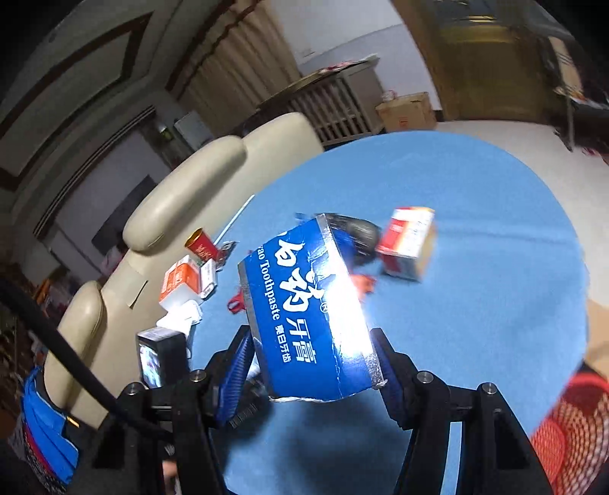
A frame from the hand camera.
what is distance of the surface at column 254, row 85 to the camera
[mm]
2416 millimeters
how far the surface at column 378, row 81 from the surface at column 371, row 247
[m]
2.481 meters
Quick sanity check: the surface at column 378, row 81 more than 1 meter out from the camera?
yes
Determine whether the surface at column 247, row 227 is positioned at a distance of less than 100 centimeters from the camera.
yes
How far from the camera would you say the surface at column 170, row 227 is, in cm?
59.5 centimeters
